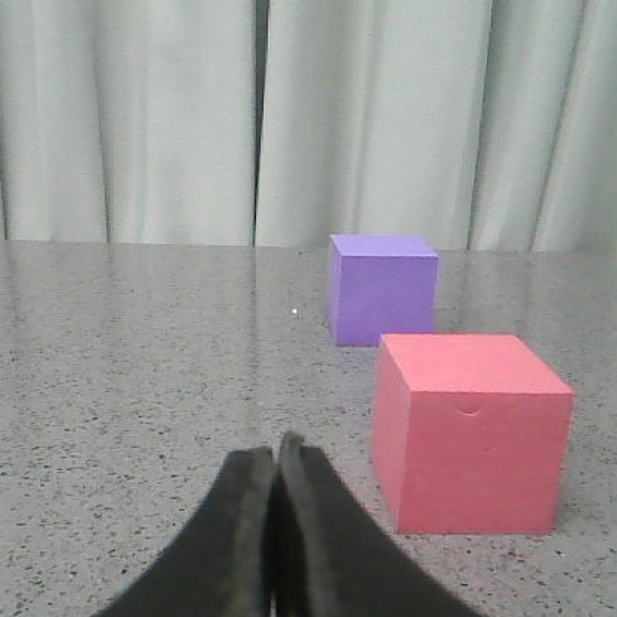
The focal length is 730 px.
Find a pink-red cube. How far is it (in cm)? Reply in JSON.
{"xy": [473, 412], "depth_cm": 26.4}
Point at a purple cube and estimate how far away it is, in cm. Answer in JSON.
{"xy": [381, 273], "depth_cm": 45.2}
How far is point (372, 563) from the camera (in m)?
0.082
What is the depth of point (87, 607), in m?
0.240
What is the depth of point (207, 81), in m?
0.675
